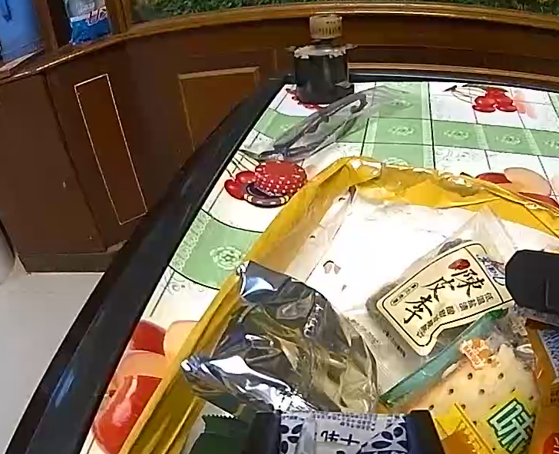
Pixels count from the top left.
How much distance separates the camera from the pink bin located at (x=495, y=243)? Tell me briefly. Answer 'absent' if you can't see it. absent
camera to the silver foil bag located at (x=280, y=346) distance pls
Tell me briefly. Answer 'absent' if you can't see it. Maybe 15.1 cm.
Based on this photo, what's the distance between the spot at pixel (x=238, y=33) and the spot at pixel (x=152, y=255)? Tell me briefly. Best guess: 100.8 cm.
